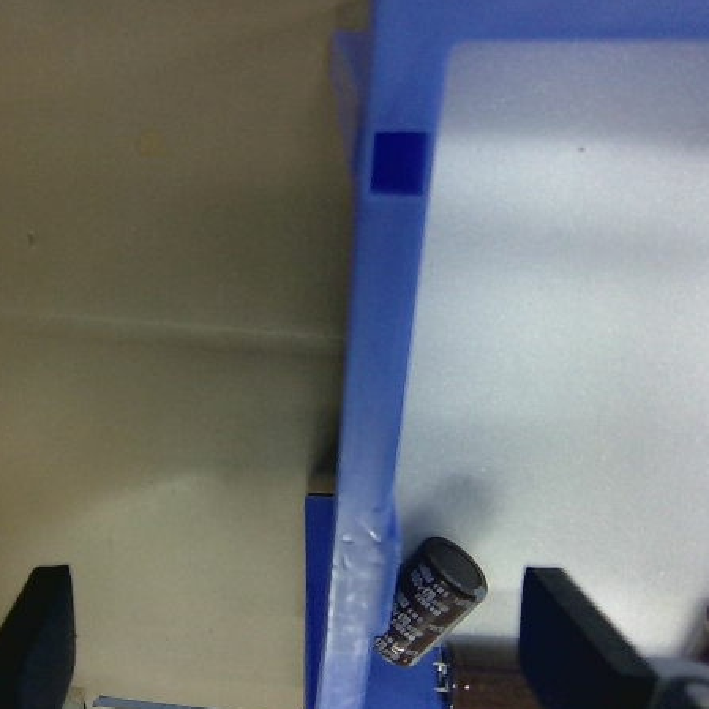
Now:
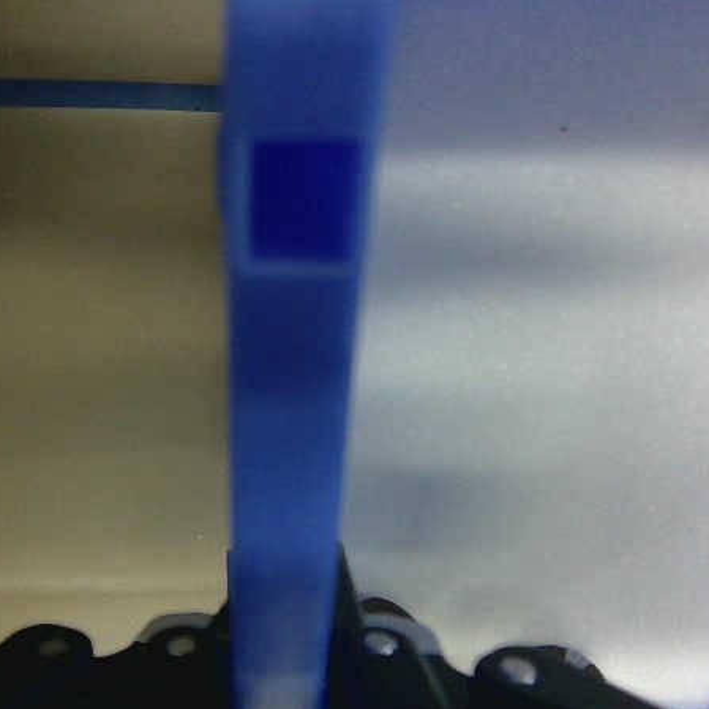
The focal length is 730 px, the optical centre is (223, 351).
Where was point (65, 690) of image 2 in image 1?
on the gripper
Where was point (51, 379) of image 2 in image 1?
[292, 17]
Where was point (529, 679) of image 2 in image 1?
on the gripper
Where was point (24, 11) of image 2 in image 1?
out of view
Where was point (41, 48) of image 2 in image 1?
out of view
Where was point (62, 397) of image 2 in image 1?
[303, 48]
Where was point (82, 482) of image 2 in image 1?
[311, 189]
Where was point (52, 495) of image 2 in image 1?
[268, 205]
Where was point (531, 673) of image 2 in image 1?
on the gripper
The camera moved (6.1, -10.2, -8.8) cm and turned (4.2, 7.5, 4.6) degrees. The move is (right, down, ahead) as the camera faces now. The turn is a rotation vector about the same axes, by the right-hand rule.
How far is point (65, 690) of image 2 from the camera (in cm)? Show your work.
Same point in image 1: it moves with the camera, so can't triangulate
Depth by eye ~ 10.2 cm
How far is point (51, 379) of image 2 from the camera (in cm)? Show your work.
Same point in image 1: (292, 17)
Lens distortion: small
Corrected for the turn = (292, 17) rotated by (-4.2, -7.5, -4.6) degrees = (172, 80)
Parallax in y = 80 - 379 = -299 px
Pixels from centre = 80 - 351 = -271 px
Depth = (focal length * move down - pixels from centre * move ahead) / parallax = (730 * (-10.2) - (-271) * (-8.8)) / (-299) = (-7446 - 2384.8) / (-299) = -9830.8 / (-299) = 32.9 cm
